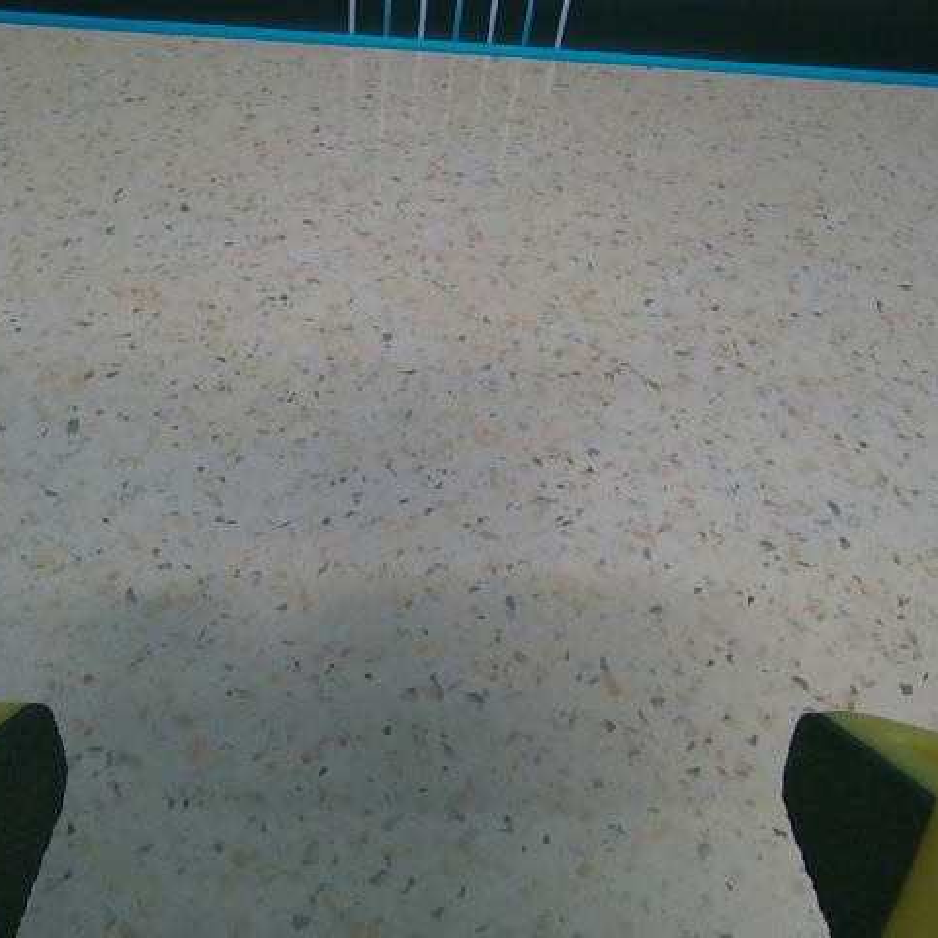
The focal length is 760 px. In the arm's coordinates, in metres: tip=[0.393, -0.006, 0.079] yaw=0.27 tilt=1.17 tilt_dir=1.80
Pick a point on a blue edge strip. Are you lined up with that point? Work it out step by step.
Blue edge strip: at (127, 28)
Going straight down, the gripper lands at: (390, 874)
Offset right in the picture ≈ -0.137 m
Offset up in the picture ≈ 0.357 m
Picture right, in the arm's axes = (cos(yaw), sin(yaw)) = (cos(0.27), sin(0.27)) = (0.964, 0.267)
Picture up, in the arm's axes = (-sin(yaw), cos(yaw)) = (-0.267, 0.964)
Move = offset right × picture right + offset up × picture up = -0.137 × (0.964, 0.267) + 0.357 × (-0.267, 0.964) = (-0.227, 0.308) m
New position = tip + move = (0.393, -0.006) + (-0.227, 0.308) = (0.166, 0.302) m
Distance to move = √((-0.227)² + 0.308²) = 0.383 m
Lined up (within 0.02 m)? 0.383 ≥ 0.02, so no
